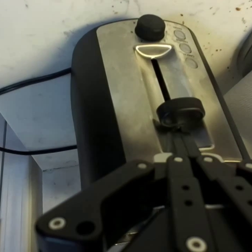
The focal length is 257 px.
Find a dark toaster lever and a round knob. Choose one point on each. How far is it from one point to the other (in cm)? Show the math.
Dark toaster lever: at (180, 109), depth ≈ 18.5 cm
Round knob: at (150, 27), depth ≈ 23.7 cm
Difference in the image plane ≈ 8.1 cm
Depth difference = 23.7 - 18.5 = 5.2 cm
Straight-line distance = √(difference in the image plane² + depth difference²) = √(8.1² + 5.2²) = 9.6 cm
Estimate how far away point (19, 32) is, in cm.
26.7
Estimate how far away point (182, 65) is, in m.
0.235
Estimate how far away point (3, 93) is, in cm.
32.6
